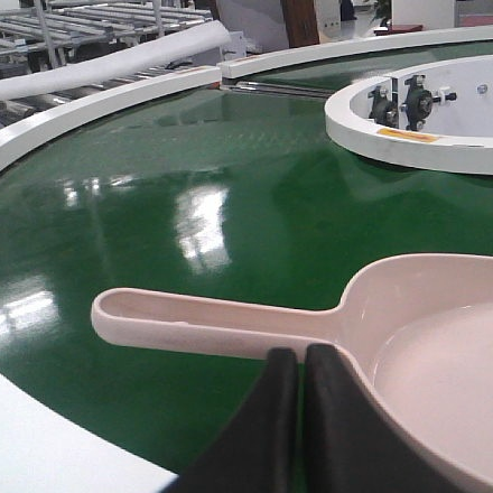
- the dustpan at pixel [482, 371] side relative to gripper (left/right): right
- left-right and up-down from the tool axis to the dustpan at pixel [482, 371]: 4.5 inches to the right, 4.9 inches down
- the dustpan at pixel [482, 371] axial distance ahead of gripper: 7.2 inches
